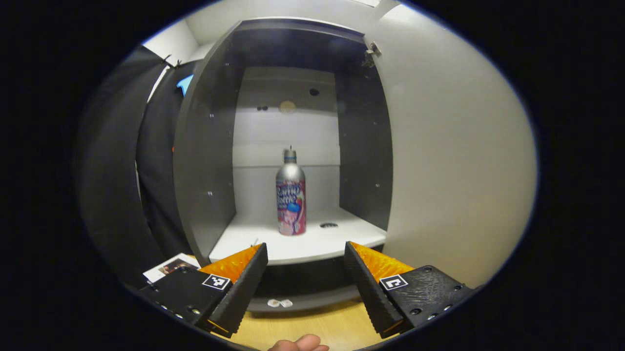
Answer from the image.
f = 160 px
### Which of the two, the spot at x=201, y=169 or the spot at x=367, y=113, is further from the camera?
The spot at x=367, y=113

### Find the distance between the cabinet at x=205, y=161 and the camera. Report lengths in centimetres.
About 22.9 cm

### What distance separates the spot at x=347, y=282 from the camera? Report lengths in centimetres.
About 33.2 cm

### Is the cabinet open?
Yes, it is open.

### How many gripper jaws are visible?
There are two gripper jaws visible.

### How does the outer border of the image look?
The border is black, with the view fading out in a rounded fisheye shape.

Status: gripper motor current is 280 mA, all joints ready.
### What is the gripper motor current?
280 mA

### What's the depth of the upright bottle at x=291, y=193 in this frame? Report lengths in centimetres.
About 28.9 cm

